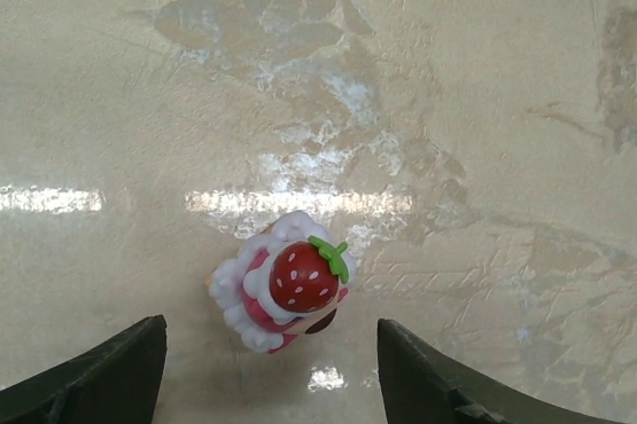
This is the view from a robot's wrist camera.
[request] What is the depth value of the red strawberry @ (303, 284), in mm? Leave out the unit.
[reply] 127
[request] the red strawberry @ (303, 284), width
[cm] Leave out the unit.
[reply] 2.0
